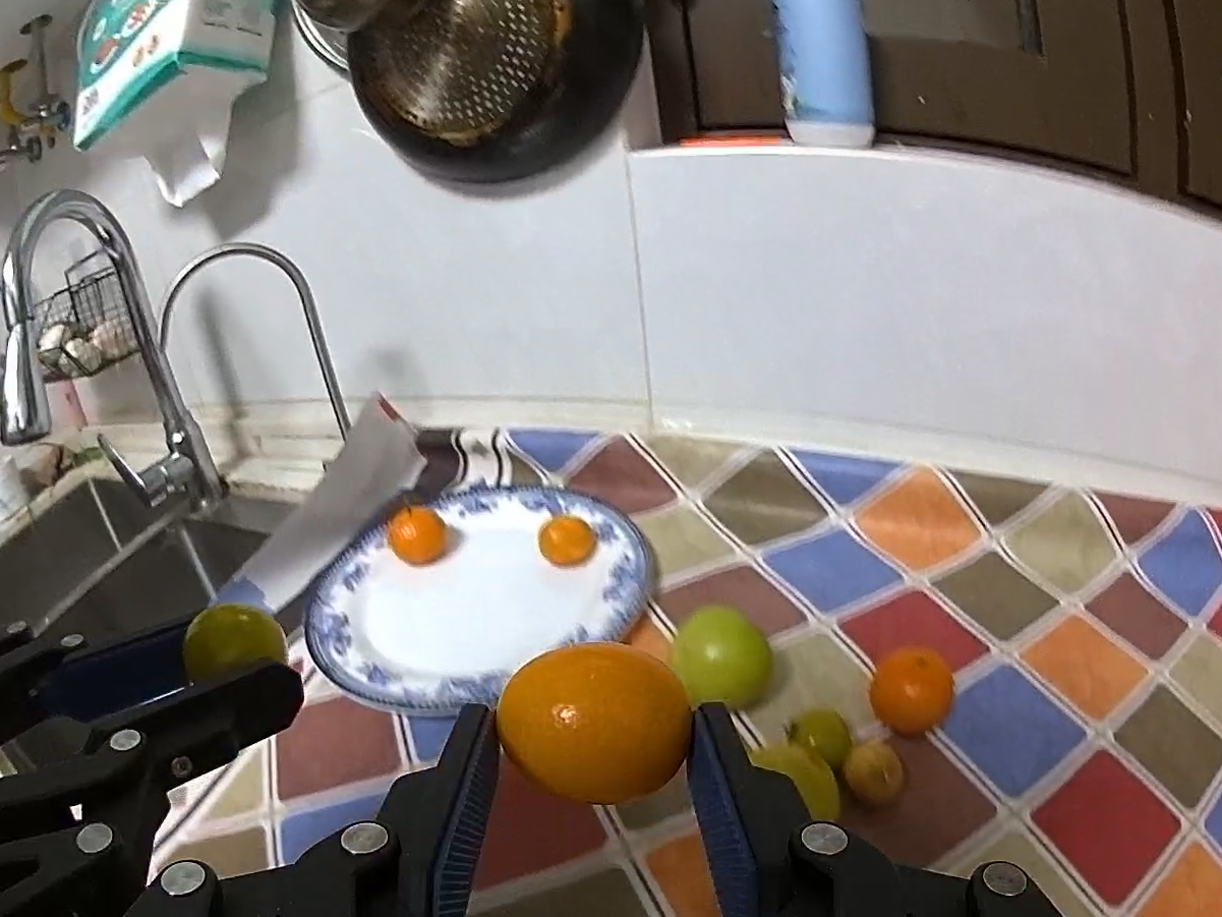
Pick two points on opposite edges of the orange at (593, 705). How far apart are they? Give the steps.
Actual span ≈ 3.1 cm
Edge pixels: (593, 643), (593, 803)
Span in the image = 803 − 643 = 160 px
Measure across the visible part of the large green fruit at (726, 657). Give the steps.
Actual span ≈ 4.7 cm
Edge pixels: (672, 650), (772, 663)
Span in the image = √((772 − 672)² + (663 − 650)²) = 101 px
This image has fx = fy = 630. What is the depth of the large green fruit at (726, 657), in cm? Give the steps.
Distance = focal length × actual span ÷ span in the image = 630 × 4.7 ÷ 101 = 29.3 cm
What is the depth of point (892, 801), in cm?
23.6
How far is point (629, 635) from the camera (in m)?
0.35
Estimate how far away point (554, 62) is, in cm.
29.5
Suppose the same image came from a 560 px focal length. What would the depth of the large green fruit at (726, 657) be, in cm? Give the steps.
Distance = focal length × actual span ÷ span in the image = 560 × 4.7 ÷ 101 = 26.1 cm
